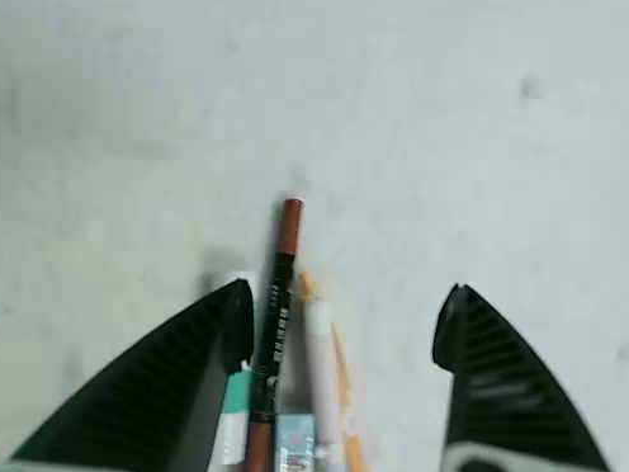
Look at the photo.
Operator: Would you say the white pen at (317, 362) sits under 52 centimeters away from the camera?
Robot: Yep.
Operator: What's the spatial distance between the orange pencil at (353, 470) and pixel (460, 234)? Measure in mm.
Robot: 121
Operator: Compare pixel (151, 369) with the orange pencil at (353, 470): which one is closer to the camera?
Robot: pixel (151, 369)
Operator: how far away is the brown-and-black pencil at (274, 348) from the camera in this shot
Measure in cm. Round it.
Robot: 25
